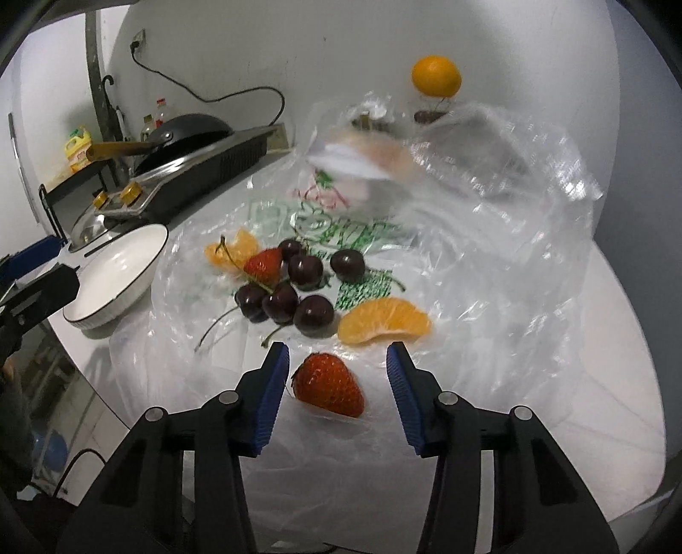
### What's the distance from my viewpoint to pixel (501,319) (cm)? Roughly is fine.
14 centimeters, roughly.

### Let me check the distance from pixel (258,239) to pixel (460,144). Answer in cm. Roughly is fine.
That's roughly 21 centimeters.

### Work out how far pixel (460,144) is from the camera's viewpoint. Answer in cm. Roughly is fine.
The camera is 14 centimeters from pixel (460,144).

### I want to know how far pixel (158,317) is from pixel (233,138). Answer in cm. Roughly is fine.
41 centimeters

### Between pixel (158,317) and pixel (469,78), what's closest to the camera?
That would be pixel (158,317).

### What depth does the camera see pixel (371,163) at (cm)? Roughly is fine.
Its depth is about 22 centimeters.

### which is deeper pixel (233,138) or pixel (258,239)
Pixel (233,138), I'd say.

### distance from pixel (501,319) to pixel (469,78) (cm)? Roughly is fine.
About 59 centimeters.

